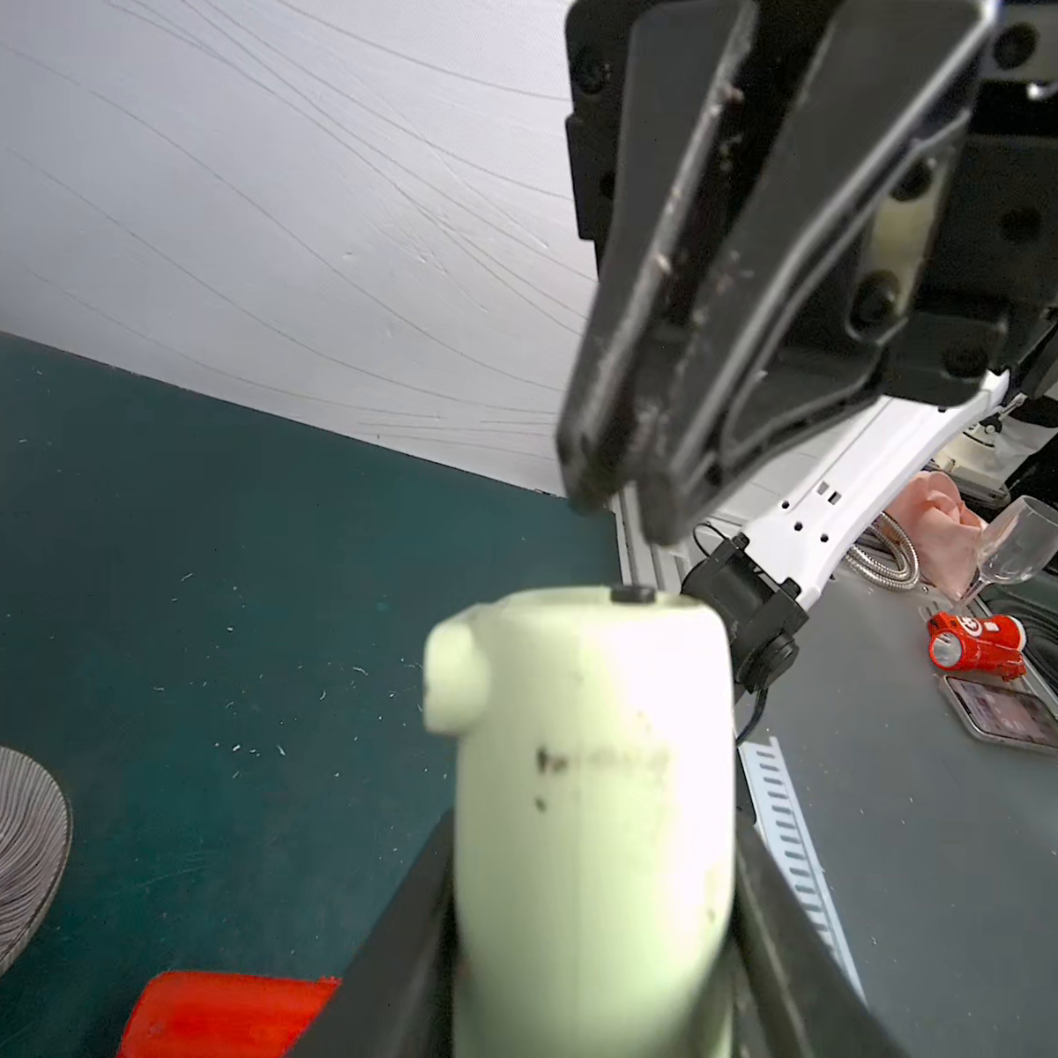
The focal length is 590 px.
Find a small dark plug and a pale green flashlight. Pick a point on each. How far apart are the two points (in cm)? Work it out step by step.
Small dark plug: at (633, 594), depth: about 7.7 cm
Pale green flashlight: at (589, 778), depth: about 6.8 cm
Offset across the image: about 1.9 cm
Depth offset = 7.7 - 6.8 = 0.9 cm
Straight-line distance = sqrt(offset across the image^2 + depth offset^2) = sqrt(1.9^2 + 0.9^2) = 2.1 cm
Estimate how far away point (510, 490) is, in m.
0.654
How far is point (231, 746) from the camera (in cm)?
35.2
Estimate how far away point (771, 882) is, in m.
0.077
